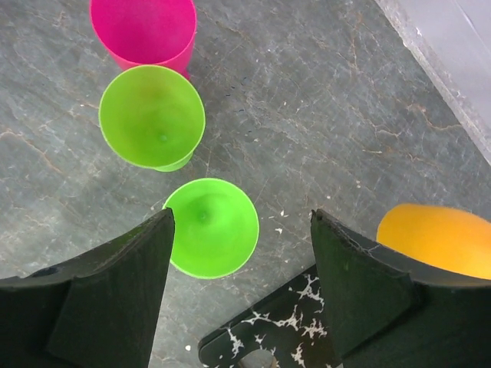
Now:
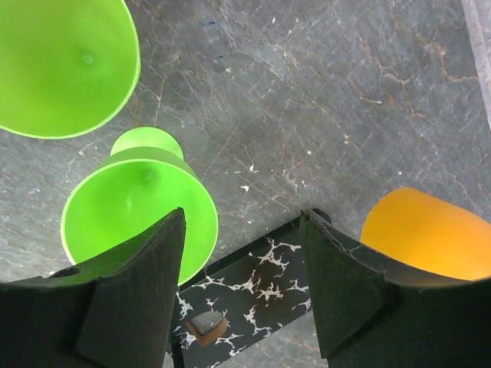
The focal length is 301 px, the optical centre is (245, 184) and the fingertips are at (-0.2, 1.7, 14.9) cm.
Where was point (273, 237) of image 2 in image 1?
[309, 272]
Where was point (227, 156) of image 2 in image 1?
[261, 204]
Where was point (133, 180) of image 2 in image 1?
[192, 220]
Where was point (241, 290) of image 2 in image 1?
[286, 326]
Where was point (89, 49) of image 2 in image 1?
[165, 131]
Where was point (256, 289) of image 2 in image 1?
[300, 325]
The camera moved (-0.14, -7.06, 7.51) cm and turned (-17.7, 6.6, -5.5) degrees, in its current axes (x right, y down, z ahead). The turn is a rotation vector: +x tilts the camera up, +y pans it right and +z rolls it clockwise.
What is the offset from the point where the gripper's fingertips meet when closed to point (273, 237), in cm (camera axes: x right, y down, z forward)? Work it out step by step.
In image 1: (309, 272)
Lens distortion: small
Corrected for the turn = (309, 272) rotated by (17.7, -6.6, 5.5) degrees = (268, 180)
Disparity in y = 180 - 237 = -57 px
Pixels from centre = 180 - 184 = -4 px
Depth = (focal length * move down - pixels from centre * move ahead) / disparity = (301 * (-7.06) - (-4) * 7.51) / (-57) = (-2125.06 - (-30.04)) / (-57) = -2095.02 / (-57) = 36.8 cm
Right of the camera = (x - centre x) * depth / focal length = (273 - 245) * 36.8 / 301 = 3.4 cm
Down from the camera = (y - centre y) * depth / focal length = (237 - 184) * 36.8 / 301 = 6.5 cm
From the fingertips = (right, down, depth) - fingertips = (3.4, 6.5, 36.8) - (-0.2, 1.7, 14.9) = (3.6, 4.8, 21.9) cm
Between the fingers? no
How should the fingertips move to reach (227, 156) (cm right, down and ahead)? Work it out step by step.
In image 1: (261, 204)
Lens distortion: small
Corrected for the turn = (261, 204) rotated by (17.7, -6.6, 5.5) degrees = (229, 109)
Disparity in y = 109 - 156 = -47 px
Pixels from centre = 109 - 184 = -75 px
Depth = (focal length * move down - pixels from centre * move ahead) / disparity = (301 * (-7.06) - (-75) * 7.51) / (-47) = (-2125.06 - (-563.25)) / (-47) = -1561.81 / (-47) = 33.2 cm
Right of the camera = (x - centre x) * depth / focal length = (227 - 245) * 33.2 / 301 = -2.0 cm
Down from the camera = (y - centre y) * depth / focal length = (156 - 184) * 33.2 / 301 = -3.1 cm
From the fingertips = (right, down, depth) - fingertips = (-2.0, -3.1, 33.2) - (-0.2, 1.7, 14.9) = (-1.8, -4.8, 18.3) cm
Between the fingers? no
